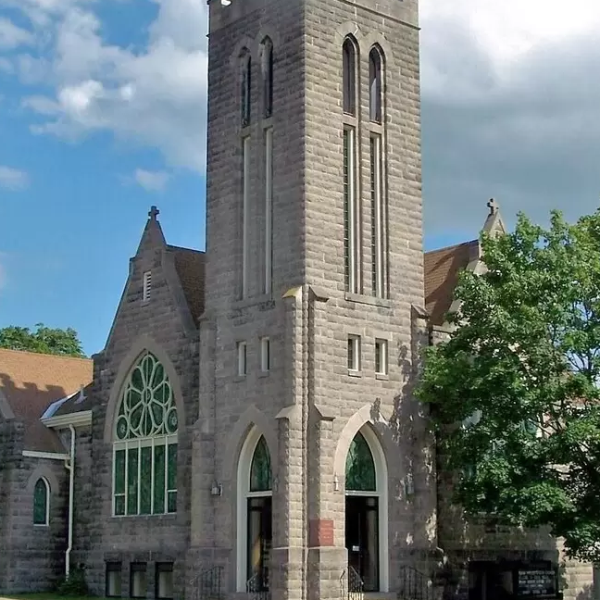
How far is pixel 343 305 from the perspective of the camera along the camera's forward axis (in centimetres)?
3227

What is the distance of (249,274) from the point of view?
33.7 metres

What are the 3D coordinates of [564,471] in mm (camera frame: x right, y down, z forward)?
(7536, 4897, 33399)

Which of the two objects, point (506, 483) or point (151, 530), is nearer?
point (506, 483)

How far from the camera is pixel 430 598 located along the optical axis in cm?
3220

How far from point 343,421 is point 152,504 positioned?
8686mm

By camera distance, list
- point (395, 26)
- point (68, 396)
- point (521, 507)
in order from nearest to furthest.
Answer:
point (521, 507) → point (395, 26) → point (68, 396)

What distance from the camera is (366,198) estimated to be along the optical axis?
111ft

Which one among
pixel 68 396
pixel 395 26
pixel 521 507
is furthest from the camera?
pixel 68 396

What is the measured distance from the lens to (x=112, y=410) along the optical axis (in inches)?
1549

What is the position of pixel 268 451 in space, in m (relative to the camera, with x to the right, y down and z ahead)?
(-0.88, 4.17, 32.36)

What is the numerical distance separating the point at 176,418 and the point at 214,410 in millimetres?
3200

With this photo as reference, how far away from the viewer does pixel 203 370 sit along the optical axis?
34157mm

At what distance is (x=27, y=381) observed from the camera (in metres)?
46.0

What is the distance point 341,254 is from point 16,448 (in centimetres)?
1546

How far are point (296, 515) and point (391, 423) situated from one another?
4.19 meters

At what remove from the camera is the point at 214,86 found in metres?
36.0

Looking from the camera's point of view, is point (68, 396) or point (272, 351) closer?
point (272, 351)

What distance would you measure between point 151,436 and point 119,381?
2.60m

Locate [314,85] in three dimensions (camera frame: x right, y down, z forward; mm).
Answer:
(403, -6020, 32920)

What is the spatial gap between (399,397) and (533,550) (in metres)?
7.02

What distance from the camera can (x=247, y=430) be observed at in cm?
3255
